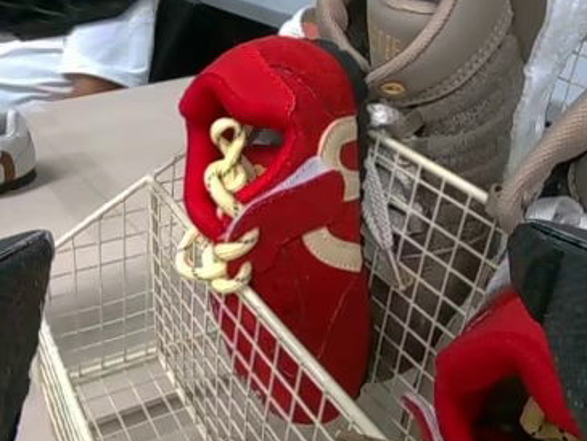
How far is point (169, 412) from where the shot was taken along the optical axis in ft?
1.109

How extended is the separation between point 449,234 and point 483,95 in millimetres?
51

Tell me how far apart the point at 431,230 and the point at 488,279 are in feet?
0.086

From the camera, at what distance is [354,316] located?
0.250 metres

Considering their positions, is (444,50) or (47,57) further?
(47,57)

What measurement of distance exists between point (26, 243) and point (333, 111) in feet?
0.489

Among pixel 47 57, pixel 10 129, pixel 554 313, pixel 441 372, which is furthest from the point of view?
pixel 47 57

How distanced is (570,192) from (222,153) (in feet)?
0.367

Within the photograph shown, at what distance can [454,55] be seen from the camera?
0.216m

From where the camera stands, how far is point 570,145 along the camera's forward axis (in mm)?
180

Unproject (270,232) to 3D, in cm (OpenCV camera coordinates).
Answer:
(-0.9, 0.4, 21.6)

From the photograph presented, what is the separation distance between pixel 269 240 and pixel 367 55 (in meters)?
0.091

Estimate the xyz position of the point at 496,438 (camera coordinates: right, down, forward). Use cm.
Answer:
(5.0, 5.5, 16.6)

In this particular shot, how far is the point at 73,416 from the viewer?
0.701 ft

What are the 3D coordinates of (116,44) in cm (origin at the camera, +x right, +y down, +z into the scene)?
(-26.8, -26.3, 90.6)

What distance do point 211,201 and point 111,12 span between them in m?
0.085

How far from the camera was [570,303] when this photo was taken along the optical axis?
0.304ft

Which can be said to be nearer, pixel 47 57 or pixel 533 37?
pixel 533 37

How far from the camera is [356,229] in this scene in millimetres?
236

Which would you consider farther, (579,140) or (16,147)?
(16,147)

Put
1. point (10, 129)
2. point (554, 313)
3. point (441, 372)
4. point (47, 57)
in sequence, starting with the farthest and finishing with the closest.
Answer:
point (47, 57) → point (10, 129) → point (441, 372) → point (554, 313)

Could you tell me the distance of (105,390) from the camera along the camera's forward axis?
0.349 metres

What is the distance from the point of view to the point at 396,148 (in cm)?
24.1
